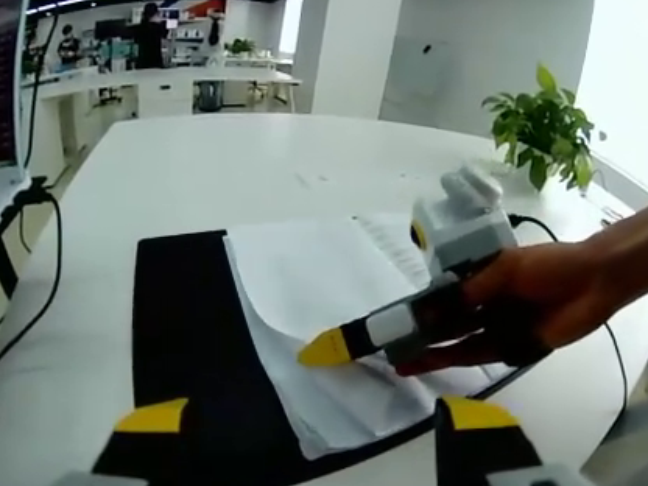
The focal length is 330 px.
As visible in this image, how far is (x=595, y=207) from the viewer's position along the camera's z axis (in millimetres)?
940

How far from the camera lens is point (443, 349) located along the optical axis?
23.0 cm

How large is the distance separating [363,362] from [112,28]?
6053 millimetres

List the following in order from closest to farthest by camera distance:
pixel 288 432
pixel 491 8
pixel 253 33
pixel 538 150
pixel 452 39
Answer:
pixel 288 432, pixel 538 150, pixel 491 8, pixel 452 39, pixel 253 33

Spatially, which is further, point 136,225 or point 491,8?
point 491,8

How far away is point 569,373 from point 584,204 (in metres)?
0.977

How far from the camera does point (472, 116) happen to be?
2.669 metres

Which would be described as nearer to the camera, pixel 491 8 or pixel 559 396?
pixel 559 396

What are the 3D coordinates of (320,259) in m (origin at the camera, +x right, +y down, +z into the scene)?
(-0.005, 0.019, 0.389)

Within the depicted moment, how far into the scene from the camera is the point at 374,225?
1.529ft

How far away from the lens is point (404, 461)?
0.200m

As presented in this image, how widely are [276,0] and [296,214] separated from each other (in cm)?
729.7

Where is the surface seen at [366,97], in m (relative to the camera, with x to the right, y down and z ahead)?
(0.417, -1.405, 2.931)

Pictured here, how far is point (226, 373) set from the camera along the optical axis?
245 millimetres

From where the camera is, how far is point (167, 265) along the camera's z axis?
343 millimetres

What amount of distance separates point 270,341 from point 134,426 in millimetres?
208

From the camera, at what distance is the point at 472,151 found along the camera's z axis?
43.71 inches

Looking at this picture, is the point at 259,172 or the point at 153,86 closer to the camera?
the point at 259,172

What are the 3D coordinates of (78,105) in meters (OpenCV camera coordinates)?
(-2.301, -1.337, 2.259)

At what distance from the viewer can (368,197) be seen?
1.891 feet

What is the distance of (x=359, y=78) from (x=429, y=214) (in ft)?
9.732

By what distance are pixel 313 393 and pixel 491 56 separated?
313.0 cm

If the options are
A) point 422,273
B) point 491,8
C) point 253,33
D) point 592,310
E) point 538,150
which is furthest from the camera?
point 253,33
